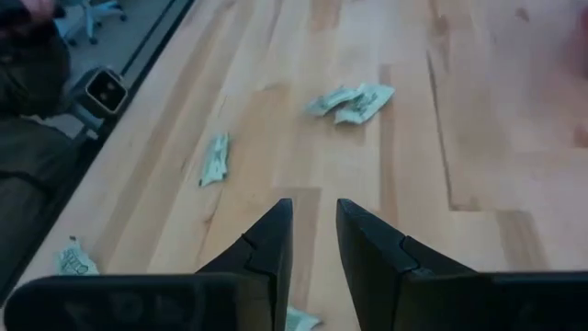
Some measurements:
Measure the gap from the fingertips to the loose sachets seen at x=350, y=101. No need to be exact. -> 18 centimetres.
